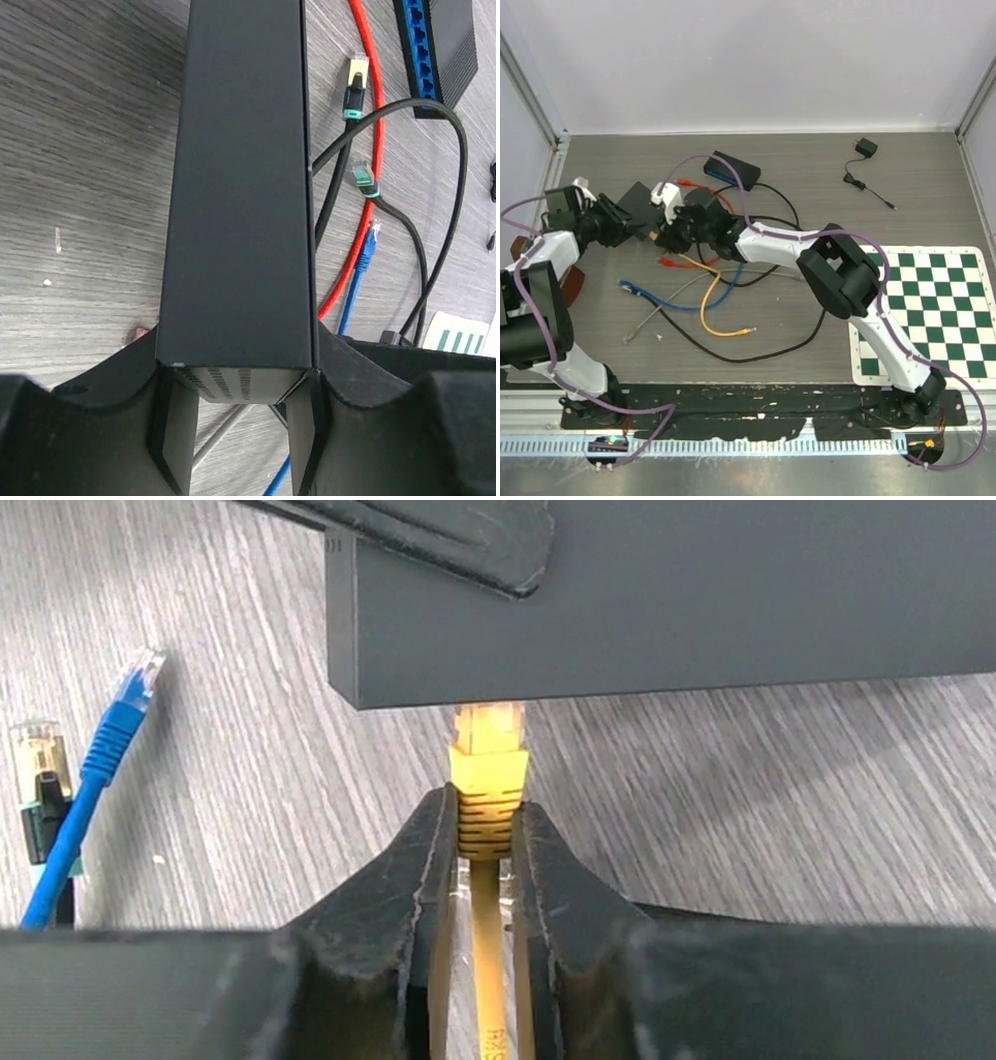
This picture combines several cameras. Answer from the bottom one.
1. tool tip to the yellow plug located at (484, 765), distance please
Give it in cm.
1.5
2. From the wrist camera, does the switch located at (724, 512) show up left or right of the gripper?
right
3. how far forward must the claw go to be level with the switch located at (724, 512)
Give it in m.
0.029
